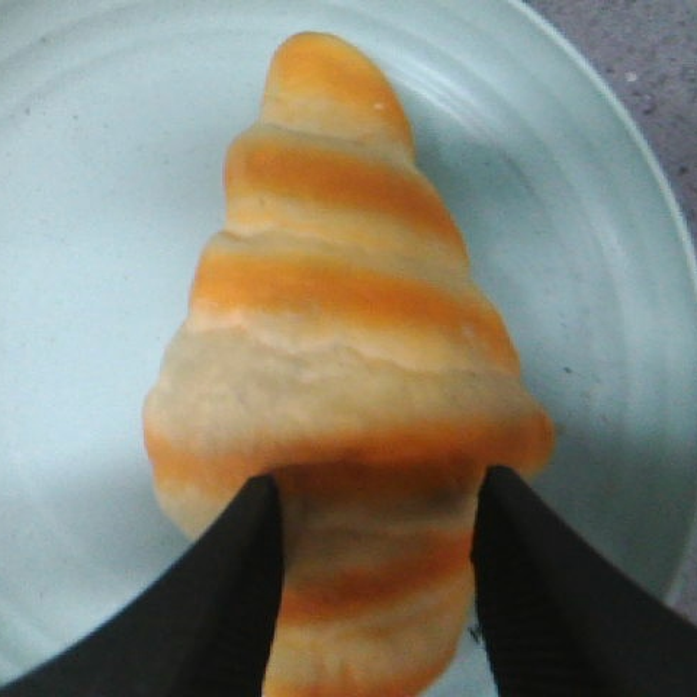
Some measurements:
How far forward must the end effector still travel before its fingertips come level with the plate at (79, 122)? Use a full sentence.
For the fingertips to be even with the plate at (79, 122), the arm must advance 0.075 metres.

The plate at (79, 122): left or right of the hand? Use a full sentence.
Relative to the gripper, the plate at (79, 122) is on the left.

